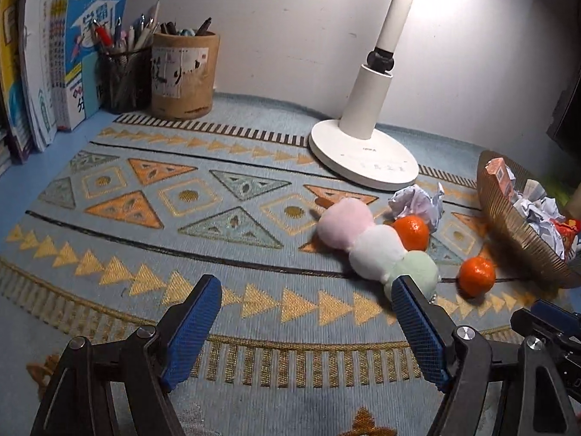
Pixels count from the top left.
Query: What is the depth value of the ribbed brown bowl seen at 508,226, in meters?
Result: ~0.226 meters
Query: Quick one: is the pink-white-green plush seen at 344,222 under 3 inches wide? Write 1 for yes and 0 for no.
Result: 1
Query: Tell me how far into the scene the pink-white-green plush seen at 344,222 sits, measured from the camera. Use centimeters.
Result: ~20.8 centimeters
